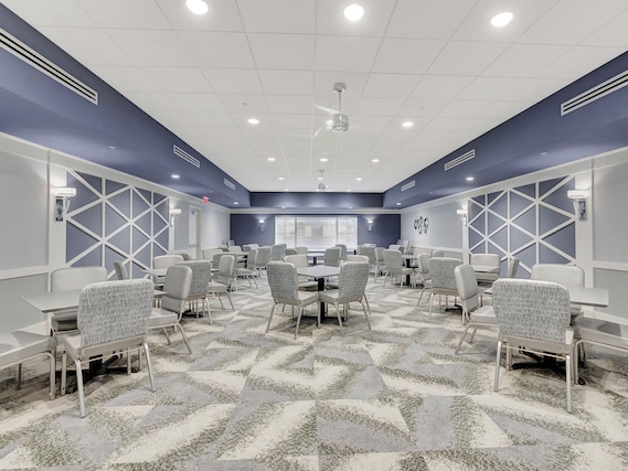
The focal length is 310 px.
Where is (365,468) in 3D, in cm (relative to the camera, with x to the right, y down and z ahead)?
(30, 132, 178)

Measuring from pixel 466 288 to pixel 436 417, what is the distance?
1.78 meters

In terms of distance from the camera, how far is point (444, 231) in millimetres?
9678

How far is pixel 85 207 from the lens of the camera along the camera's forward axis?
526cm

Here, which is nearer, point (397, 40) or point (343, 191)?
point (397, 40)

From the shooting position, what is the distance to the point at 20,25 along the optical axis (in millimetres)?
2516

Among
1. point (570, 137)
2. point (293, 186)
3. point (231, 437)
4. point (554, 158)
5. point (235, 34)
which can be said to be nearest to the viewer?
point (231, 437)

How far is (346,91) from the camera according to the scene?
3.63 meters

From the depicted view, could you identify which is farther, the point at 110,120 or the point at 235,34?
the point at 110,120

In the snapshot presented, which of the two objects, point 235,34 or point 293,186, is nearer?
point 235,34

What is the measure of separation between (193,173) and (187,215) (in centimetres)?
341

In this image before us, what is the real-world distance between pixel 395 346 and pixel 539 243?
13.5 ft

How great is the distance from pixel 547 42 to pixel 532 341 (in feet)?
8.34

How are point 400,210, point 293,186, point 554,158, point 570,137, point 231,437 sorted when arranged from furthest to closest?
1. point 400,210
2. point 293,186
3. point 554,158
4. point 570,137
5. point 231,437

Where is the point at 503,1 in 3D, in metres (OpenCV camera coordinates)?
(1.37, -1.68, 2.20)

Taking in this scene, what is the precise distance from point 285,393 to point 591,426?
2.21 metres

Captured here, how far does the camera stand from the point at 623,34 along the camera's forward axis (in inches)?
98.3

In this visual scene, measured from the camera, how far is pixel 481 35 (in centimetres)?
258

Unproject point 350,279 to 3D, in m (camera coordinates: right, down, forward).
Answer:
(0.49, 0.59, 4.17)

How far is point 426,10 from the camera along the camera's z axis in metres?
2.31

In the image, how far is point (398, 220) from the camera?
13953mm

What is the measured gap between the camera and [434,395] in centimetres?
254

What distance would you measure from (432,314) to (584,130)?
10.4 feet
